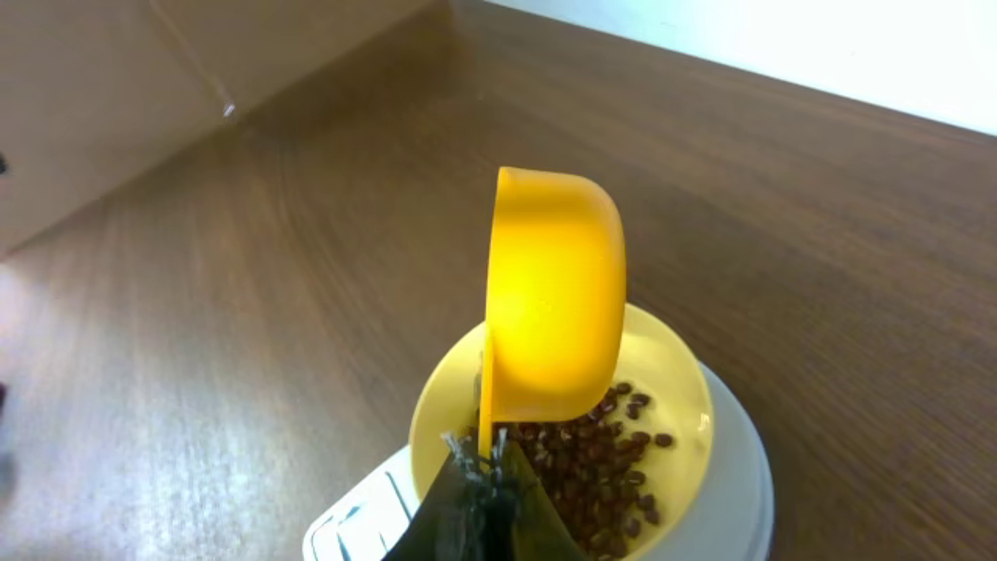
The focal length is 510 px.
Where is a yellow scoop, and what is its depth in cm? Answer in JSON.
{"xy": [555, 298], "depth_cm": 10.3}
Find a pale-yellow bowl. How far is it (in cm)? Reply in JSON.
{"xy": [659, 366], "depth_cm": 21.5}
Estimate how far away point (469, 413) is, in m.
0.237
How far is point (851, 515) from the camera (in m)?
0.216
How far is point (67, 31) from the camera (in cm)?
65.9
